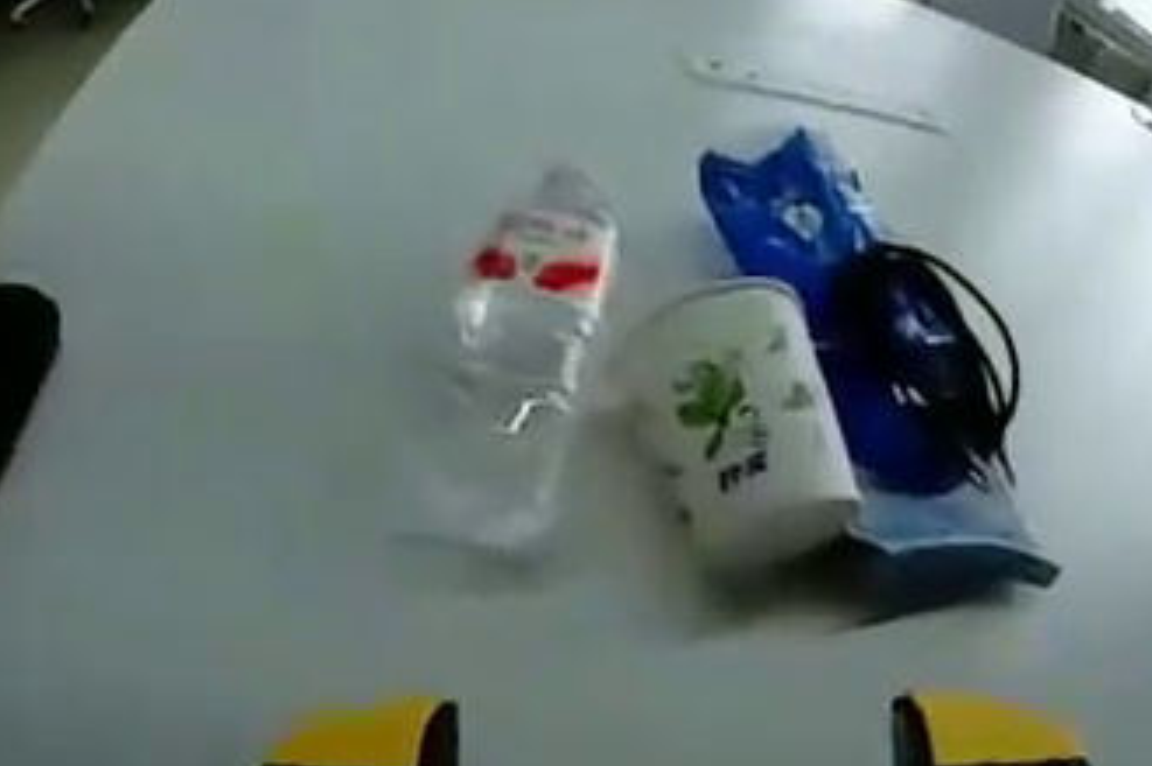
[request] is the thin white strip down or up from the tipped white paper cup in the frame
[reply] up
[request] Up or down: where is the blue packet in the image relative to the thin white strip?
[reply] down
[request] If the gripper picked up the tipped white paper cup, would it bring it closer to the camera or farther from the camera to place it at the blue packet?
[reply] farther
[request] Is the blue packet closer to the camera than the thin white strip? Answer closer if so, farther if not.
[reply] closer
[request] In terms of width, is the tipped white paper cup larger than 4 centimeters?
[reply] yes
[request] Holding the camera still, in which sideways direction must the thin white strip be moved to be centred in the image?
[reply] left
